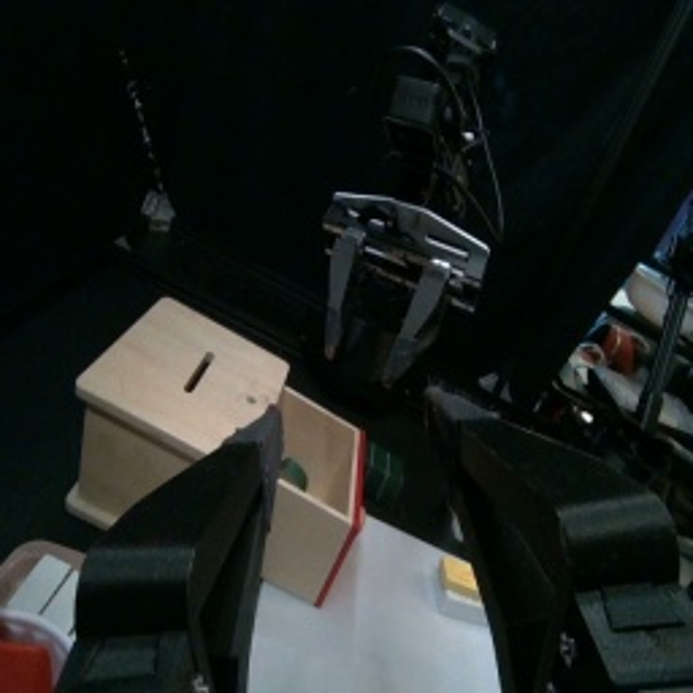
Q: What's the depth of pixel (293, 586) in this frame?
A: 40.9 cm.
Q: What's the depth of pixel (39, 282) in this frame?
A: 51.4 cm.
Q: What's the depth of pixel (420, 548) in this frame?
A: 52.3 cm.
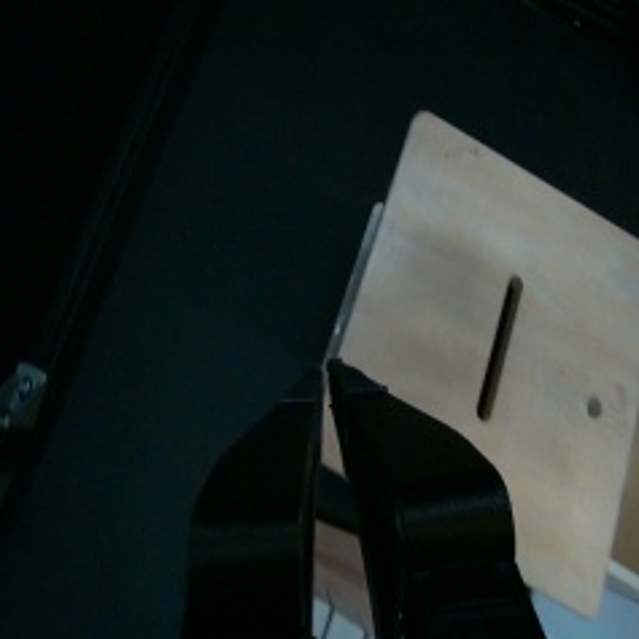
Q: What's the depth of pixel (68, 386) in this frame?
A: 29.8 cm.
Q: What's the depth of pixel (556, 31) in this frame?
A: 37.6 cm.
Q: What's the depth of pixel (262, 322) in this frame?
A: 31.7 cm.
